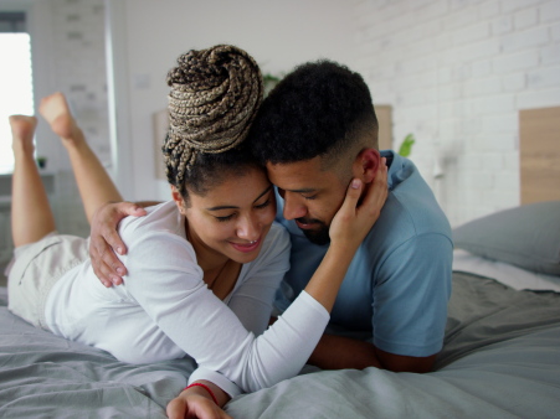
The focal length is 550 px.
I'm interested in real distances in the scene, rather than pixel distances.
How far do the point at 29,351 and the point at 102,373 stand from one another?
0.17m

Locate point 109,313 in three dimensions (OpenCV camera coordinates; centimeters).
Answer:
(-39, 24, 125)

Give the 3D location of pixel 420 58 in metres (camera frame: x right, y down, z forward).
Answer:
(0.87, -0.94, 3.44)

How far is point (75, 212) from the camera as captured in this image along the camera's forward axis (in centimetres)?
411

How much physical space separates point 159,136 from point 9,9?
4.37 ft

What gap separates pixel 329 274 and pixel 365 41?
3.37m

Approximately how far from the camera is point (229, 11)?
162 inches

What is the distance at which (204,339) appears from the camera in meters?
1.01

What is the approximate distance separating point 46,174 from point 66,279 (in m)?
2.73

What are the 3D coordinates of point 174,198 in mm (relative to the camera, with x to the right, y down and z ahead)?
(-228, -23, 1190)

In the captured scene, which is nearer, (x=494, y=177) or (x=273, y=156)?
(x=273, y=156)

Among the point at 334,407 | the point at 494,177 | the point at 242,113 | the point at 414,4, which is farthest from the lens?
the point at 414,4

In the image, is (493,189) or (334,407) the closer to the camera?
(334,407)

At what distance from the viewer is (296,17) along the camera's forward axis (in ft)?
14.0

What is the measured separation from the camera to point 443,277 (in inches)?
43.0

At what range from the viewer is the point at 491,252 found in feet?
7.00

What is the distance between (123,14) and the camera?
3898 millimetres

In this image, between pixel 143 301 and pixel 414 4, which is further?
pixel 414 4

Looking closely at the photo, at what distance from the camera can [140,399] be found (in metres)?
0.94

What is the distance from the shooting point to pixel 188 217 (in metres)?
1.15

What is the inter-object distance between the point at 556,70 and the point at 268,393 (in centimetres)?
223

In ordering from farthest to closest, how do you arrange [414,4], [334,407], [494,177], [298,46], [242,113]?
[298,46] > [414,4] > [494,177] > [242,113] > [334,407]

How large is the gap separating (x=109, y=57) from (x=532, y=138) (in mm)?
2812
